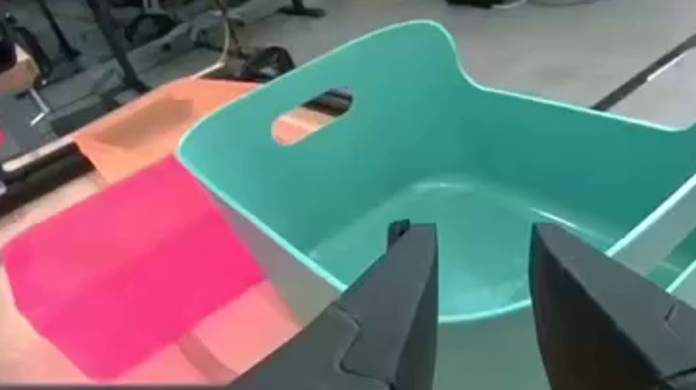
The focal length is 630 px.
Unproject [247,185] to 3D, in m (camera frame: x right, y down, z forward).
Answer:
(-0.060, -0.006, 0.392)

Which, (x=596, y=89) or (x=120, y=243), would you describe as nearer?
(x=120, y=243)

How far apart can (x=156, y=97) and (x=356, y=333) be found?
27.30 inches

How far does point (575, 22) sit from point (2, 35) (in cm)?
262.5

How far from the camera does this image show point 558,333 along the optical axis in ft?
0.29

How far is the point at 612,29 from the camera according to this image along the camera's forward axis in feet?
8.34

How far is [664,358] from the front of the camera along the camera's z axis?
0.06 m

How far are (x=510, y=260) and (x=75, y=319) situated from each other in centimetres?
24.7

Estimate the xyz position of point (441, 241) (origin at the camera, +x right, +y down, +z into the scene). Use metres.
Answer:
(0.057, 0.027, 0.376)

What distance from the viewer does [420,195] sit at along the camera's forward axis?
0.42 meters

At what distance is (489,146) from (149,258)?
219 millimetres

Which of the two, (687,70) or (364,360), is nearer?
(364,360)

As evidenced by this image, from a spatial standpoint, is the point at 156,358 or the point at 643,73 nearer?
the point at 156,358

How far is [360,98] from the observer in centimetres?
41.7

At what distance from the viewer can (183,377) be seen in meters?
0.36

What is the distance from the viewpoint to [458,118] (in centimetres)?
41.6

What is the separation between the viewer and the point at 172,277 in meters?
0.40

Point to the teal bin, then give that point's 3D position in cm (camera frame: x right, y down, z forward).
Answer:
(498,193), at (9.7, -0.1, 39.5)
